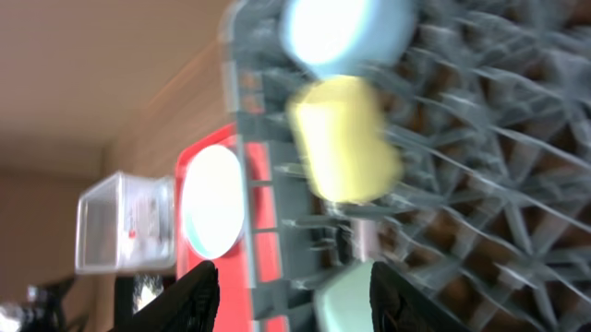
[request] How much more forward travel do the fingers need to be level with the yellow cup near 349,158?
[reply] About 13.6 cm.
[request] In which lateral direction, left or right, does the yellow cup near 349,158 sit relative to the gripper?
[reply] Right.
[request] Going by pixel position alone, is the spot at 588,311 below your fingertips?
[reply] Yes.
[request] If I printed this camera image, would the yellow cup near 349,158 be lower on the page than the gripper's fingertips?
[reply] No.
